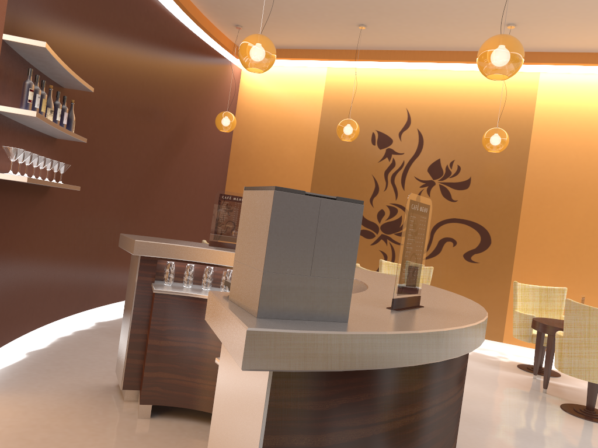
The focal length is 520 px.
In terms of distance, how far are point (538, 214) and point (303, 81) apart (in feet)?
13.4

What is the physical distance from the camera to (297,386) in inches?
51.3

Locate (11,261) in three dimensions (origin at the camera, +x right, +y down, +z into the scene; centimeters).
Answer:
(-218, 28, 393)

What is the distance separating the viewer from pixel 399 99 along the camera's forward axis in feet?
25.6

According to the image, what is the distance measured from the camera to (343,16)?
21.3 ft

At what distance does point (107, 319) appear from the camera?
5748 millimetres

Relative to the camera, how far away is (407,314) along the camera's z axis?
5.68 feet

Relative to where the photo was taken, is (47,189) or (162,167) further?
(162,167)

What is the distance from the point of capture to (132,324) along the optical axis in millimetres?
3462

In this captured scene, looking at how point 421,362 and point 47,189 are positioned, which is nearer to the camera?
point 421,362

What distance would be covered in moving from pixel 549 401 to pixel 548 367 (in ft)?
1.21

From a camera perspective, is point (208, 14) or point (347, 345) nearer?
point (347, 345)

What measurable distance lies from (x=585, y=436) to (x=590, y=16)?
14.1ft

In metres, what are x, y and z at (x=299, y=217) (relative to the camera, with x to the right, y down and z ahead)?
(0.00, -0.02, 1.35)

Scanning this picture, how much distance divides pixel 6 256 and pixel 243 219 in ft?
10.1

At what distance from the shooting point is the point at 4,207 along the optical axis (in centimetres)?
368

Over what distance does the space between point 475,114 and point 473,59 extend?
2.56ft

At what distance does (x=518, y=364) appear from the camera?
6380mm

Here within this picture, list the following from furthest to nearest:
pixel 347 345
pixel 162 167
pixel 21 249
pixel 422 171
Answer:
pixel 422 171 > pixel 162 167 > pixel 21 249 > pixel 347 345

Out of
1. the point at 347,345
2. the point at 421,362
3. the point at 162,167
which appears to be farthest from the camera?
the point at 162,167

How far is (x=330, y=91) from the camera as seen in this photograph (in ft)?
26.9

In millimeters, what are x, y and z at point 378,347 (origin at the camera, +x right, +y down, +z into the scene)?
(207, 323, 1355)

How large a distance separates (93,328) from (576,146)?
642 cm
